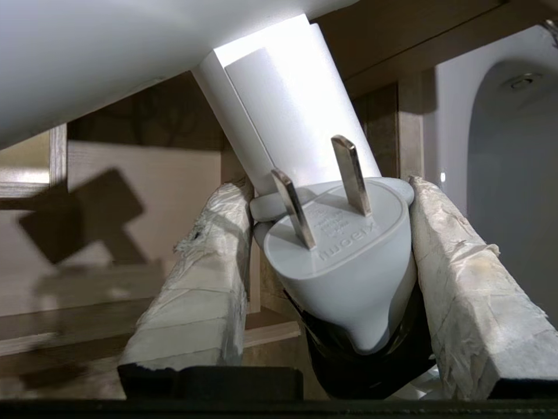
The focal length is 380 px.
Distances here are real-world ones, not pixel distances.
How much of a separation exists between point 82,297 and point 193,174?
28.3 cm

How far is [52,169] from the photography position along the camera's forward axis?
527 mm

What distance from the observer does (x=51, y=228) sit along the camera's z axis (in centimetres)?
60.5

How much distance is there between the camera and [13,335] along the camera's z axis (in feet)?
1.497

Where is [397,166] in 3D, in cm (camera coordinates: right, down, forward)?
(14.7, -5.4, 45.5)

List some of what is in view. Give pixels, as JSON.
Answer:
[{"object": "white plug", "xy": [344, 256]}, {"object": "hair dryer", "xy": [286, 105]}]

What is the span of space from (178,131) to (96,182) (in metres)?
0.175

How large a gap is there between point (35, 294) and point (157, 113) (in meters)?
0.361

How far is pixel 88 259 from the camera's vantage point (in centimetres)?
62.8

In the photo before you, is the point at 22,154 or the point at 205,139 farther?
the point at 205,139

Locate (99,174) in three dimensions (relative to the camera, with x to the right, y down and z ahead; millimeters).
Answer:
(-300, -59, 647)

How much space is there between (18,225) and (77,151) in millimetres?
144

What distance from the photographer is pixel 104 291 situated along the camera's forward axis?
638mm

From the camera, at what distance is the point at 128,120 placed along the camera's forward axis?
26.75 inches

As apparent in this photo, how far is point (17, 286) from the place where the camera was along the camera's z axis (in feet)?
1.886

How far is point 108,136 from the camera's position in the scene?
2.164ft
